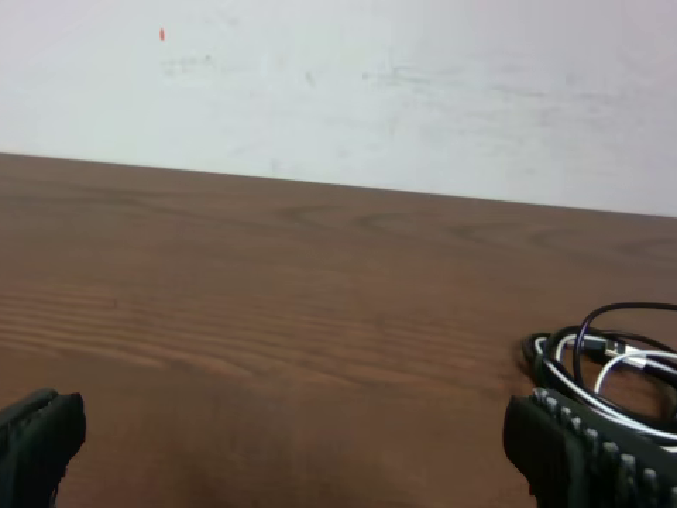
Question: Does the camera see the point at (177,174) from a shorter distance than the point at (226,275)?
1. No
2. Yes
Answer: 1. No

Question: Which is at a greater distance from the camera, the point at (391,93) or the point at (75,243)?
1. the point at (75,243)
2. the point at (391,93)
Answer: 2. the point at (391,93)

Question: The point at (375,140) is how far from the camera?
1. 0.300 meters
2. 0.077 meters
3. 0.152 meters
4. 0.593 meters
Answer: 4. 0.593 meters

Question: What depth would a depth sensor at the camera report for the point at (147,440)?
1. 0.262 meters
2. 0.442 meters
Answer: 1. 0.262 meters

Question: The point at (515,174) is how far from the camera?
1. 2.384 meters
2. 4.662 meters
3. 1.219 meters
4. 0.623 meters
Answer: 4. 0.623 meters

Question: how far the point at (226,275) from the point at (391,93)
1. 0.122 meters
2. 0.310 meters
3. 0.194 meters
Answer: 2. 0.310 meters

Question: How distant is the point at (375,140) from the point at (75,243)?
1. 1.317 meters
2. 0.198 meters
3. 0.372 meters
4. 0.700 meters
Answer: 3. 0.372 meters

